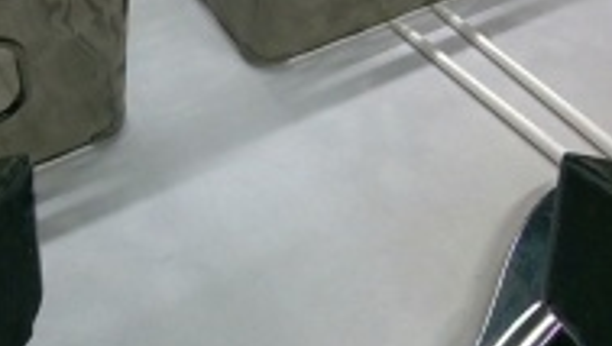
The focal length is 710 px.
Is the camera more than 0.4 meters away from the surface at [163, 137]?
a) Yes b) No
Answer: b
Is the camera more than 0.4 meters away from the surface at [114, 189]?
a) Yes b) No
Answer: b
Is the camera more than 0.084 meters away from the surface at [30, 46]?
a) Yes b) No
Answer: a
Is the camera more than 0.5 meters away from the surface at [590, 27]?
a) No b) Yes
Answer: a
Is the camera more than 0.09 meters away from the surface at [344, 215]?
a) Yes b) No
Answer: a
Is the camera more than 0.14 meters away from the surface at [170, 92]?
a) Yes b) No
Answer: a
